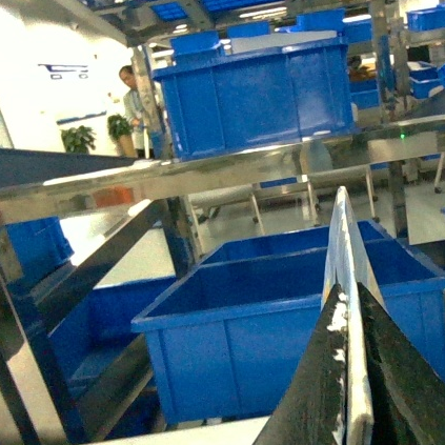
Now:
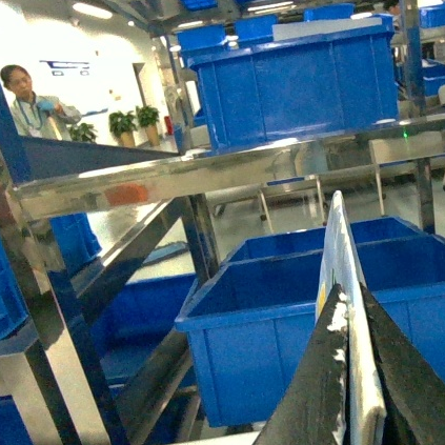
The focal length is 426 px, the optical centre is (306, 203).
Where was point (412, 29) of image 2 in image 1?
[384, 37]
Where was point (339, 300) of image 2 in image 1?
on the gripper
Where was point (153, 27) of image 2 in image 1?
[128, 38]
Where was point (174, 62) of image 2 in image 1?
[150, 71]
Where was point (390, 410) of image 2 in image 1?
on the gripper
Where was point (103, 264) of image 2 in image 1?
[72, 268]
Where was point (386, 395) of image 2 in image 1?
on the gripper
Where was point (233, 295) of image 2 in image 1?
[202, 296]
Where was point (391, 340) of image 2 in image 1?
on the gripper
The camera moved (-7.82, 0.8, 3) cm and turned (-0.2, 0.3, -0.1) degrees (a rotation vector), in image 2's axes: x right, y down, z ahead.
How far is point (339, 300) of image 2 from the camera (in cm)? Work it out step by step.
In image 1: it moves with the camera, so can't triangulate
Depth by eye ≈ 8.9 cm
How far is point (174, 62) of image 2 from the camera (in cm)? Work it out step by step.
In image 1: (150, 71)
Lens distortion: small
With the camera's turn undone = (150, 71) rotated by (0.2, -0.3, 0.1) degrees = (148, 69)
Parallax in x = 148 - 174 = -26 px
Pixels from centre = 148 - 306 = -158 px
Depth = (focal length · move right - pixels from centre · move ahead) / parallax = (426 · (-7.82) - (-158) · 3) / (-26) = (-3331.32 - (-474)) / (-26) = -2857.32 / (-26) = 109.9 cm
